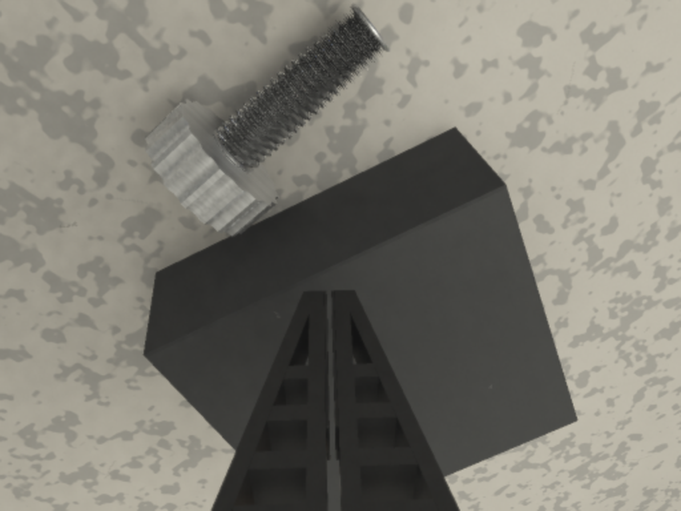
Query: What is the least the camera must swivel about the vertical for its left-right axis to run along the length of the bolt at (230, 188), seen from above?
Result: 39°
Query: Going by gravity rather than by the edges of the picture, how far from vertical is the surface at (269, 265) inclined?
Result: 0°
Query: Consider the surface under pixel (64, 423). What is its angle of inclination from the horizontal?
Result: 0°
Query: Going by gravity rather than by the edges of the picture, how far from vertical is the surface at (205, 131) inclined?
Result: 0°
